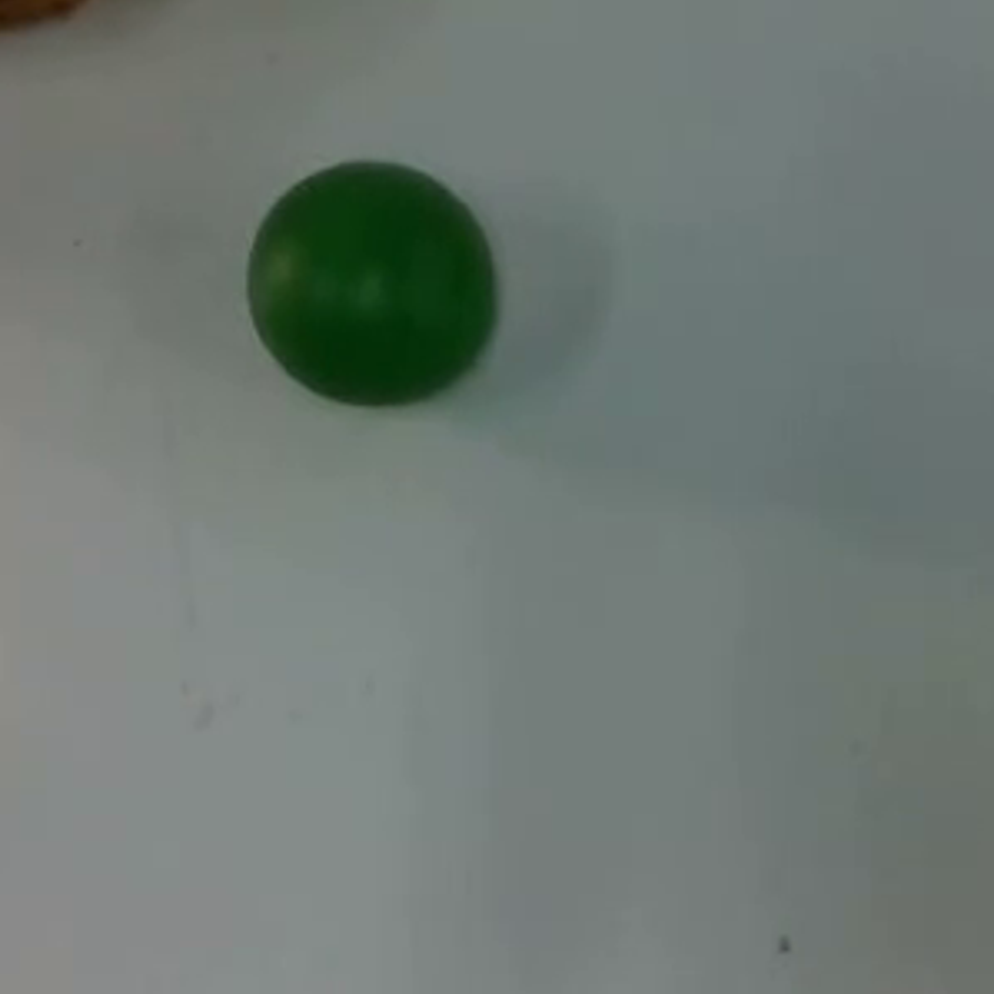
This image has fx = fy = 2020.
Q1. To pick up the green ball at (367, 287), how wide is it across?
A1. roughly 4 centimeters

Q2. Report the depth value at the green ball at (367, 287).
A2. roughly 36 centimeters

